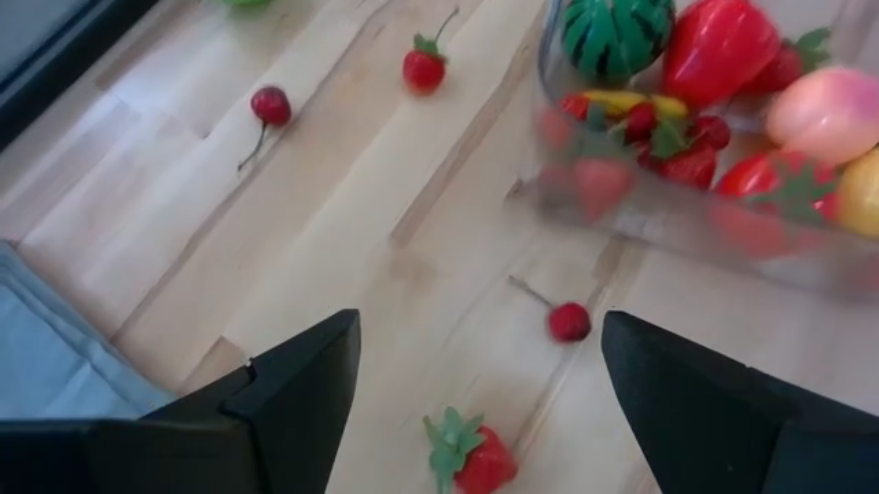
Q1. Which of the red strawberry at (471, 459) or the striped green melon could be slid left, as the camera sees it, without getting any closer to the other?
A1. the red strawberry

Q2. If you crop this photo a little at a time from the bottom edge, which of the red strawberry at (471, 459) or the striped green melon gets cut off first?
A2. the red strawberry

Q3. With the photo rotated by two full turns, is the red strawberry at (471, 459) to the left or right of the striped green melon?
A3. left

